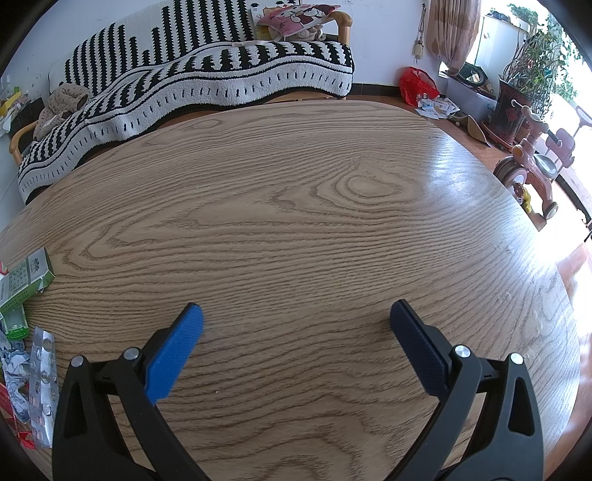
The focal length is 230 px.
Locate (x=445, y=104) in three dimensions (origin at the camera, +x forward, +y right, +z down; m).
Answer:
(1.387, 1.292, -1.200)

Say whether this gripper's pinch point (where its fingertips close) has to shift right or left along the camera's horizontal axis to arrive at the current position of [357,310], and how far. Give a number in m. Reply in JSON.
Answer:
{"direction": "right", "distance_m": 0.030}

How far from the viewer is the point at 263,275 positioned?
12.5 cm

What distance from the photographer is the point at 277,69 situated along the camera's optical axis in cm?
59.6

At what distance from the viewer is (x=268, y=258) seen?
0.430 ft

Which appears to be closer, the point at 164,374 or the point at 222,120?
the point at 164,374

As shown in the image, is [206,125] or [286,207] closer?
[286,207]

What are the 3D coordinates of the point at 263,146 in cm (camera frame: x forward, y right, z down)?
(20.2, -3.2, -9.2)

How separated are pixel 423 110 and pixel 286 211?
191.4 centimetres

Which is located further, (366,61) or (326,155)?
(366,61)

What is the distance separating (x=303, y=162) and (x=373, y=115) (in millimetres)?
152

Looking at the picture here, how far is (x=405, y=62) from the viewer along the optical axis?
126.3 cm

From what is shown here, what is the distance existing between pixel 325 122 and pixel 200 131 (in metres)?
0.15

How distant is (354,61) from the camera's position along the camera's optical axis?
123.1cm

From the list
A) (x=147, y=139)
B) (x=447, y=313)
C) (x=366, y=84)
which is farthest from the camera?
(x=366, y=84)

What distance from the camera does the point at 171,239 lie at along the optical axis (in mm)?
139

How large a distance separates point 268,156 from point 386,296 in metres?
0.15

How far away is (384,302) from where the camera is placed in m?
0.11

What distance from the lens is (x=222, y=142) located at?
0.690 ft

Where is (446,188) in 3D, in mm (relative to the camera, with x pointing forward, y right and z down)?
(170, 136, -49)

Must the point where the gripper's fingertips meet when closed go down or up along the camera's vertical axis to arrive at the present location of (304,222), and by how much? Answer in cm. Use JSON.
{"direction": "up", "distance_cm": 4.9}

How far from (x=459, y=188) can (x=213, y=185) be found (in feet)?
0.73

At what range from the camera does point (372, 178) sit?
17.4 centimetres

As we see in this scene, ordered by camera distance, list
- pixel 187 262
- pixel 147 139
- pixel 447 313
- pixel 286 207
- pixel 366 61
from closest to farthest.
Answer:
pixel 447 313, pixel 187 262, pixel 286 207, pixel 147 139, pixel 366 61

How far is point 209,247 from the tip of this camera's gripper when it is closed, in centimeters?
6.6

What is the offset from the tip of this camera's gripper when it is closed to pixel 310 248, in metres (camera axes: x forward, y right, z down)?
(0.006, 0.007, -0.033)

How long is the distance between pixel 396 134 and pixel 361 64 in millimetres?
1629
